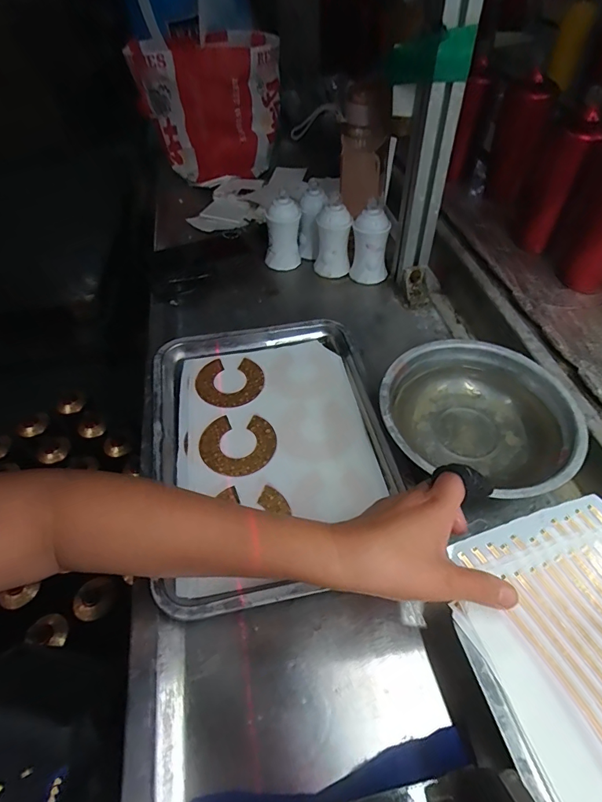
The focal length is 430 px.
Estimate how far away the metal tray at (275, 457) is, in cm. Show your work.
Endpoints: (271, 327), (271, 603)
Real size ≈ 31.0 cm
Apparent size = 603 - 327 = 276 px
Distance = focal length · real size / apparent size = 430 · 31.0 / 276 = 48.3 cm
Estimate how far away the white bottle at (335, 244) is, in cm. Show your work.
Endpoints: (336, 200), (331, 279)
Real size ≈ 12.5 cm
Apparent size = √((336 - 331)² + (279 - 200)²) = 79 px
Distance = focal length · real size / apparent size = 430 · 12.5 / 79 = 68.0 cm
